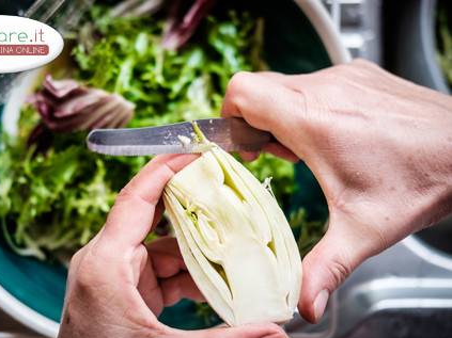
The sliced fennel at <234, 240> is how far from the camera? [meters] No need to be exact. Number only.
0.47
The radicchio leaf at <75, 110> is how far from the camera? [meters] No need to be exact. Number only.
0.58
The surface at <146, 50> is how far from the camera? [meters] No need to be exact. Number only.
0.61
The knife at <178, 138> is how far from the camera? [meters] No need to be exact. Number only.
0.50
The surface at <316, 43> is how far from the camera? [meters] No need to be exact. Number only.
0.58
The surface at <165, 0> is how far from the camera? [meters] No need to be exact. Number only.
0.63
